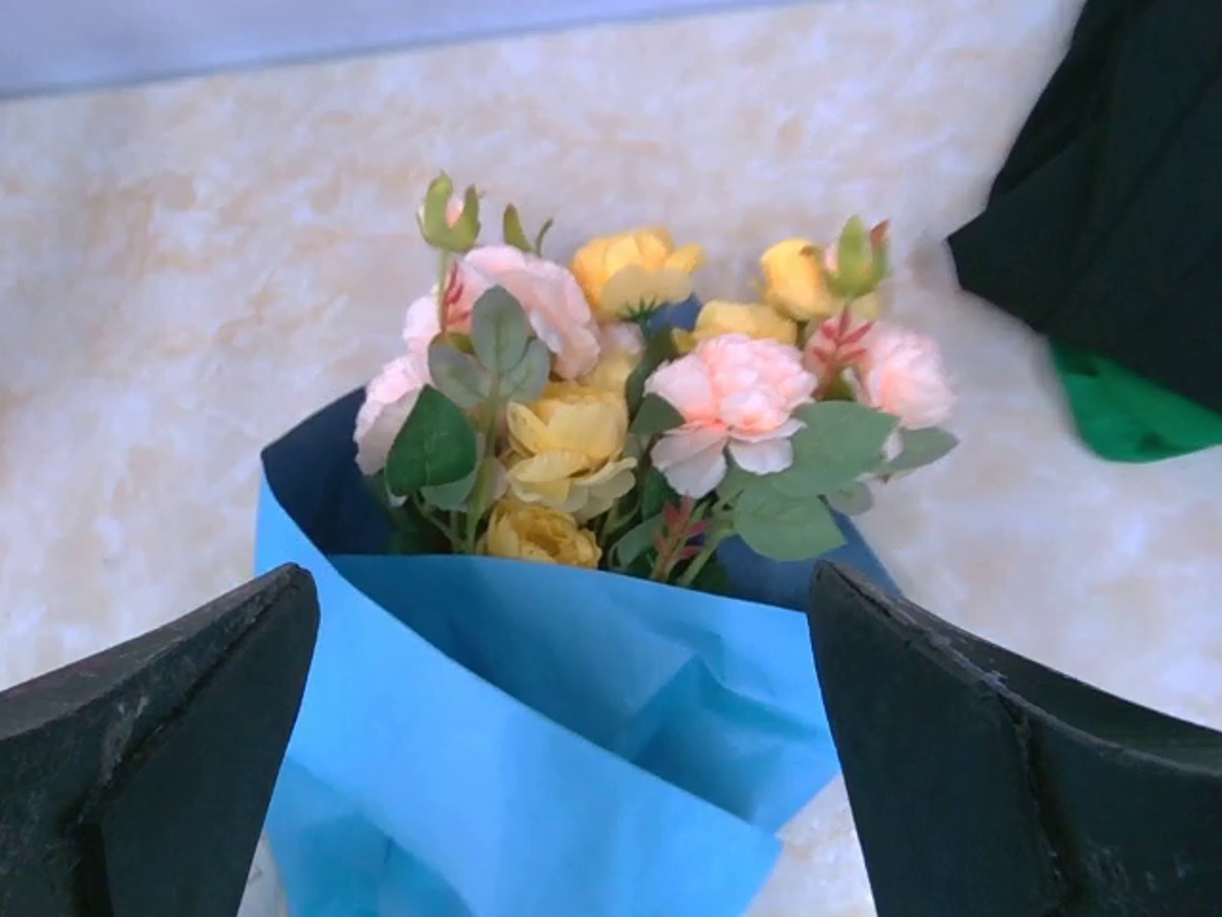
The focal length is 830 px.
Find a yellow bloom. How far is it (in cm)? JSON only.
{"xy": [533, 533], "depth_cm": 32.5}
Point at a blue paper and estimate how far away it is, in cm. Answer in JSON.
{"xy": [634, 726], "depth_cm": 30.5}
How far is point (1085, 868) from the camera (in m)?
0.070
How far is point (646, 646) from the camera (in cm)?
30.2
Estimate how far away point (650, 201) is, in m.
0.432
